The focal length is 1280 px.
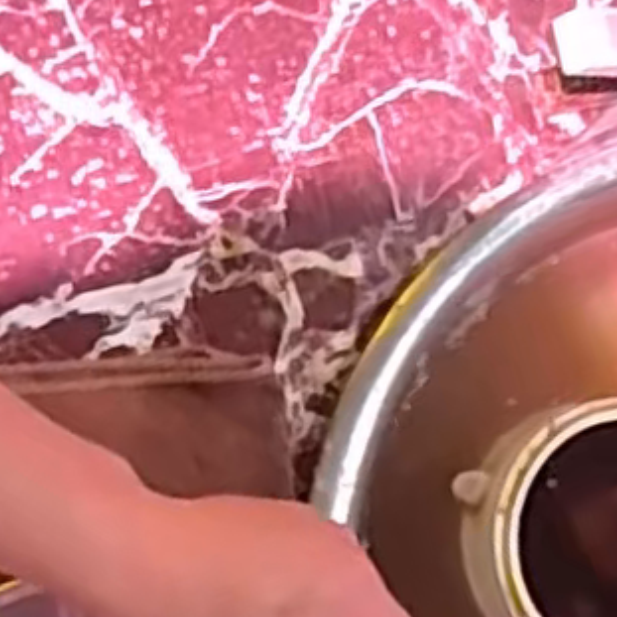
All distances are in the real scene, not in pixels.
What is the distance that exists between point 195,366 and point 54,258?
8.2 cm

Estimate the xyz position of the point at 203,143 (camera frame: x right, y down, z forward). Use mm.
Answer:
(-49, -77, 590)

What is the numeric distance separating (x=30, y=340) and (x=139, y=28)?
0.157m

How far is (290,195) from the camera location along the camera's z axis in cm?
59.0

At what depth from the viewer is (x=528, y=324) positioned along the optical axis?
0.624m

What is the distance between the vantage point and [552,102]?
0.605 meters

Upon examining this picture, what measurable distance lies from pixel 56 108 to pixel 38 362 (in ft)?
0.394

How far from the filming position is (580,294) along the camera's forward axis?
0.630 metres

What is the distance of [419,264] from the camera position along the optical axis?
0.586m

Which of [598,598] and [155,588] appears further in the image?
[598,598]

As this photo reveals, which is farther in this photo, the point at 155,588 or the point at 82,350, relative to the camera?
the point at 82,350

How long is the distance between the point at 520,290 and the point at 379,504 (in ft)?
0.413

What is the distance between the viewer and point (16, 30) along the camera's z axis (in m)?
0.591

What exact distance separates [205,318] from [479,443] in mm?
141

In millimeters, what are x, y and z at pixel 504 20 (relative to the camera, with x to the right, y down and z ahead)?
(94, -138, 614)

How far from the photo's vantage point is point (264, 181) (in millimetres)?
591

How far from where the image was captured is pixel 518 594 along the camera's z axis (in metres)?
0.548

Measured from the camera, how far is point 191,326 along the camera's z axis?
573mm

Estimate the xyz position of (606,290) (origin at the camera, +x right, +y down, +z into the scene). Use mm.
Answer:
(144, -9, 631)

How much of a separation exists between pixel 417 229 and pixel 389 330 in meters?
0.050
